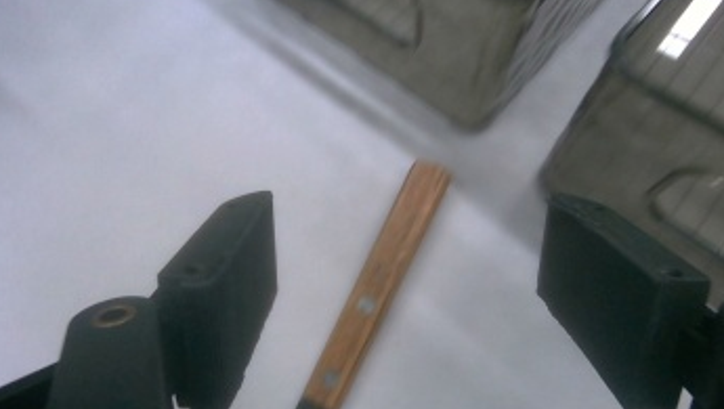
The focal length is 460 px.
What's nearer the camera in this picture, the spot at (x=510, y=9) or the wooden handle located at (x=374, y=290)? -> spot at (x=510, y=9)
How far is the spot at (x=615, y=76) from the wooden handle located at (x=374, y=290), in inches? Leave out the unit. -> 4.1
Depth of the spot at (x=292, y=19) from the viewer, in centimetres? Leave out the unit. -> 23.1
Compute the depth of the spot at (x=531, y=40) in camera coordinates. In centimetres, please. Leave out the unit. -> 16.5
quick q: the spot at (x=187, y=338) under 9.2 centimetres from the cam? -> yes
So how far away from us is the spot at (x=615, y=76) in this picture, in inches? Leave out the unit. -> 4.8
